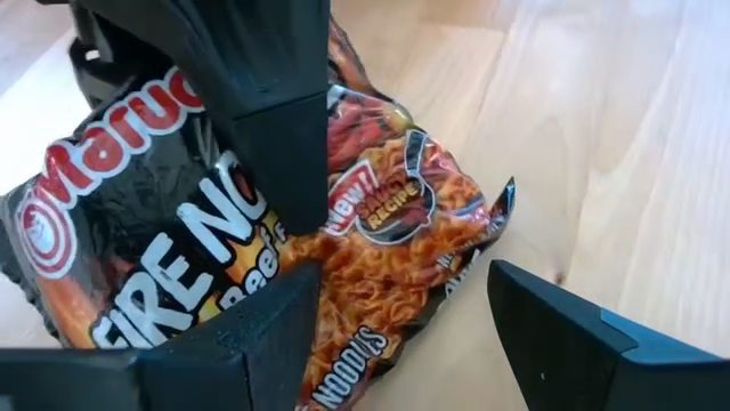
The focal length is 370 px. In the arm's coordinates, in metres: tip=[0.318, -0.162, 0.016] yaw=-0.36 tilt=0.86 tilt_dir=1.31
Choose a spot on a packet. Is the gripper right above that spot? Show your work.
Packet: pixel (341, 217)
Going straight down, the gripper lands at: (402, 273)
Gap right in the image ≈ -0.016 m
Gap up in the image ≈ 0.012 m
Image right, in the arm's axes = (cos(yaw), sin(yaw)) = (cos(-0.36), sin(-0.36)) = (0.936, -0.352)
Image up, in the arm's axes = (-sin(yaw), cos(yaw)) = (0.352, 0.936)
Move = gap right × image right + gap up × image up = -0.016 × (0.936, -0.352) + 0.012 × (0.352, 0.936) = (-0.011, 0.017) m
Target = tip + move = (0.318, -0.162) + (-0.011, 0.017) = (0.307, -0.145) m
Distance to move = √((-0.011)² + 0.017²) = 0.02025 m
Lined up (within 0.02 m)? 0.02025 ≥ 0.02, so no
